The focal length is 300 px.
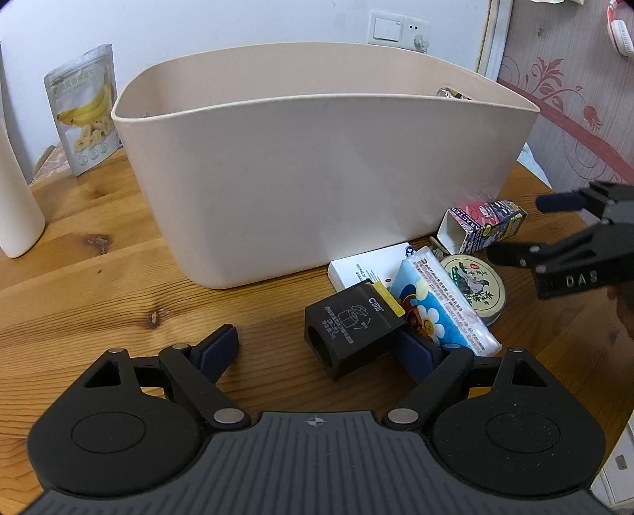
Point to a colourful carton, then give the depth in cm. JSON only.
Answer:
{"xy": [484, 230], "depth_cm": 18.9}

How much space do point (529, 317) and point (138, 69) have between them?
67.6 centimetres

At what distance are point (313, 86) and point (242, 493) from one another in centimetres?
33.2

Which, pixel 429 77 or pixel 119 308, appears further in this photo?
pixel 429 77

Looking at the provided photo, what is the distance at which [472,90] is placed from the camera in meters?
0.23

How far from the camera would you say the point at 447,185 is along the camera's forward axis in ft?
0.56

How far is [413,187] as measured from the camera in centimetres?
15.9

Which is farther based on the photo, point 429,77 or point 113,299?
point 429,77

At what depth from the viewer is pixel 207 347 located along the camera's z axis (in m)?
0.11

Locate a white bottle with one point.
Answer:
(16, 198)

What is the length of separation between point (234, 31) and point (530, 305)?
620 millimetres

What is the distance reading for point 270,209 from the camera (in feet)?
0.44

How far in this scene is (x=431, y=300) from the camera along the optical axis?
130 mm

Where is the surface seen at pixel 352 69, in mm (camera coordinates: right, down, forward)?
(41, -213, 279)

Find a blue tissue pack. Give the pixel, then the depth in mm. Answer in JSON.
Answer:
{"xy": [440, 309], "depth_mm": 126}

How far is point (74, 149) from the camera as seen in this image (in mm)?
263

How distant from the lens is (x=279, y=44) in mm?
235

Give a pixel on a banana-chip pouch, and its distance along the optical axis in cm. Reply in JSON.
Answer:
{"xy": [85, 111], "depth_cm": 25.1}

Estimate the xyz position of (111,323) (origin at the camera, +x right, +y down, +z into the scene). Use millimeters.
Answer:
(-137, 43, 159)

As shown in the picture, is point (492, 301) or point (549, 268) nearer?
point (549, 268)

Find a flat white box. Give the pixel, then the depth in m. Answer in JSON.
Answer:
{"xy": [357, 269], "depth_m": 0.180}

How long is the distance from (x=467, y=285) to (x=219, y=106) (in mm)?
166

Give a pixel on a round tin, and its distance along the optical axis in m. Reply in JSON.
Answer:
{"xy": [476, 285], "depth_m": 0.168}
